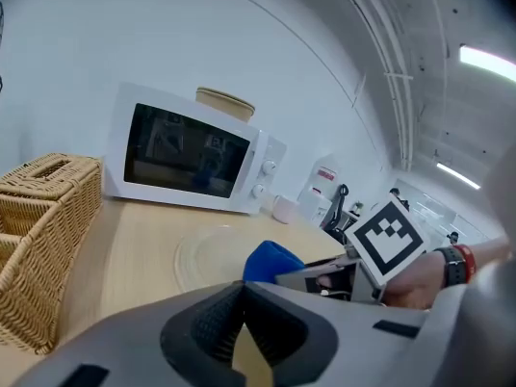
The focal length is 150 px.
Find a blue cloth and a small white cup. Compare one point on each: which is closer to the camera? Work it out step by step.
Blue cloth: pixel (269, 261), depth ≈ 20.8 cm
Small white cup: pixel (284, 207), depth ≈ 54.7 cm
Compare the depths: 20.8 < 54.7
Closer to the camera: blue cloth
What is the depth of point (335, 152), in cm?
163.8
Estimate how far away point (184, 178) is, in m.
0.334
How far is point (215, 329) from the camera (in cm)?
6.9
